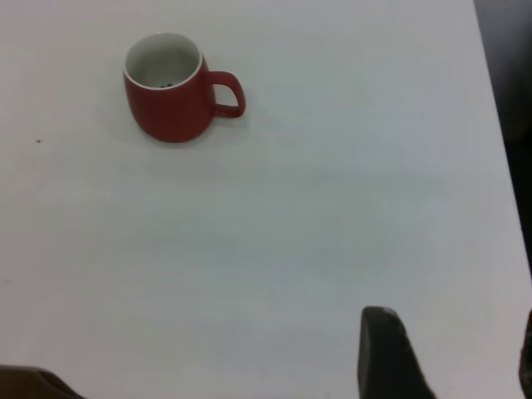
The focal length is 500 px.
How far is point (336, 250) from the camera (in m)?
0.504
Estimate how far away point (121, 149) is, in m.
0.567
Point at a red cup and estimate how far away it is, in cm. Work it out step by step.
Pixel: (165, 103)
Edge pixels: (155, 34), (201, 132)
Apparent size = √((201 − 155)² + (132 − 34)²) = 108 px
Real size ≈ 11.1 cm
Depth = focal length × real size ÷ apparent size = 500 × 11.1 ÷ 108 = 51.4 cm
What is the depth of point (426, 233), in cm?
51.2
